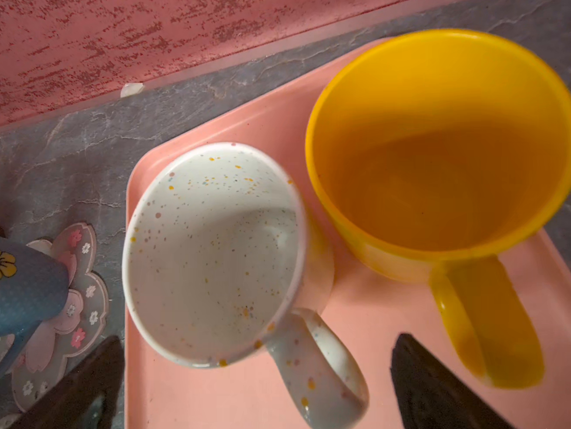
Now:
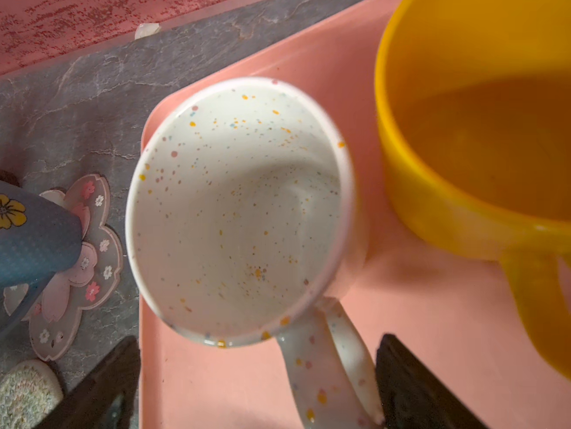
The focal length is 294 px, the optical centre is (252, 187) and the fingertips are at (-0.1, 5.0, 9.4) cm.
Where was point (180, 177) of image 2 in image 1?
[165, 234]
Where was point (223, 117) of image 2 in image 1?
[196, 178]
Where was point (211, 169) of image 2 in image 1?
[190, 223]
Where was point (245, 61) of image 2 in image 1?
[219, 119]
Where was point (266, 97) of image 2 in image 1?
[228, 156]
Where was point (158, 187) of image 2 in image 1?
[147, 246]
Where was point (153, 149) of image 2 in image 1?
[140, 214]
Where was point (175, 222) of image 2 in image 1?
[165, 275]
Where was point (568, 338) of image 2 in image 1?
[475, 346]
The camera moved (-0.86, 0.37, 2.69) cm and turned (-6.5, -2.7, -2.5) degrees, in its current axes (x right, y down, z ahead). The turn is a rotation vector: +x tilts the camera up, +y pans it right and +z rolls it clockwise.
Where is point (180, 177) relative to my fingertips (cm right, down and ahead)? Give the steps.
Same point in image 1: (165, 234)
Lens distortion: small, but non-square pixels can throw off triangulation
Estimated depth: about 13.2 cm
Right of the camera = (x - centre x) * depth / focal length = (180 - 252) * 13.2 / 294 = -3.2 cm
Down from the camera = (y - centre y) * depth / focal length = (177 - 187) * 13.2 / 294 = -0.4 cm
Offset = (right, down, depth) - fingertips = (-3.2, -0.4, 13.2) - (-0.1, 5.0, 9.4) = (-3.1, -5.4, 3.8) cm
Between the fingers? no
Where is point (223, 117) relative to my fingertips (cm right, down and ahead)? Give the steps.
Same point in image 1: (196, 178)
Lens distortion: small, but non-square pixels can throw off triangulation
Estimated depth: about 12.7 cm
Right of the camera: about -1.3 cm
Down from the camera: about -2.8 cm
Offset = (right, down, depth) - fingertips = (-1.3, -2.8, 12.7) - (-0.1, 5.0, 9.4) = (-1.2, -7.8, 3.3) cm
Between the fingers? no
